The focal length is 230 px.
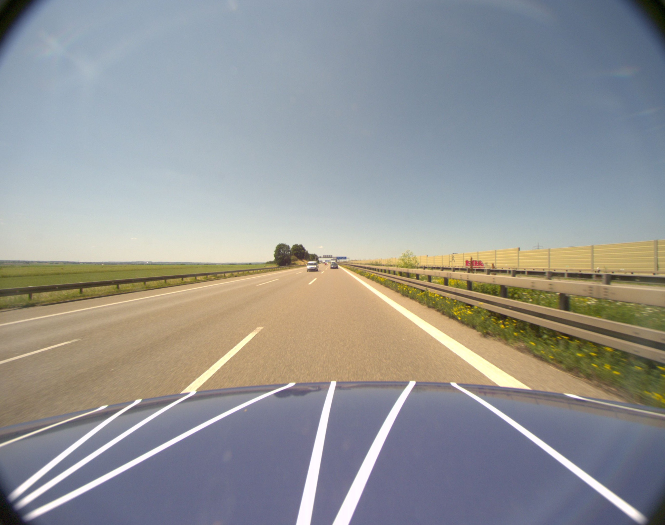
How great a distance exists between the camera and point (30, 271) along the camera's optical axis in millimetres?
55080

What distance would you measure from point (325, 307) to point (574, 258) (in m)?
34.1

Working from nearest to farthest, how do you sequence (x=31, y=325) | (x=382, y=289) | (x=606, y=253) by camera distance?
(x=31, y=325) < (x=382, y=289) < (x=606, y=253)

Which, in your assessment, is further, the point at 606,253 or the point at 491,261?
the point at 491,261

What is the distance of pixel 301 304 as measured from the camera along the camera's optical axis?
30.7 feet

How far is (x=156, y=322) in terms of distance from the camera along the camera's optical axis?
701 centimetres

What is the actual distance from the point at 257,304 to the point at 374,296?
5198mm

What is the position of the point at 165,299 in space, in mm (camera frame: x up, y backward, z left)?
(-1756, -12103, 8744)

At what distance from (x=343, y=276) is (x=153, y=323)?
18948mm

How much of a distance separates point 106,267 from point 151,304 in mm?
95186

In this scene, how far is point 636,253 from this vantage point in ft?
71.1

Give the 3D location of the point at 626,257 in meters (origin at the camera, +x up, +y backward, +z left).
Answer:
(0.74, -22.40, -28.11)

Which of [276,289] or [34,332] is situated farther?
[276,289]

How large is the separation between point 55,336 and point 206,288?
11.3 meters

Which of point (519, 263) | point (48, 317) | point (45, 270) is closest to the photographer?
point (48, 317)

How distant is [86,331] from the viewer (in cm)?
628

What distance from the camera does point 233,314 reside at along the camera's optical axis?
7.97 metres

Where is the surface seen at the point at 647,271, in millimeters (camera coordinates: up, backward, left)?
(-599, -20917, -28133)

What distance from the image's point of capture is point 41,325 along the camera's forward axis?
280 inches

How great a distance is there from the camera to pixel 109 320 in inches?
294

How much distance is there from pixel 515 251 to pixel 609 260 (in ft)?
40.9

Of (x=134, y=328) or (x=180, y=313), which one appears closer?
(x=134, y=328)

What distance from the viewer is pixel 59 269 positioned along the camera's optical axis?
63154 millimetres
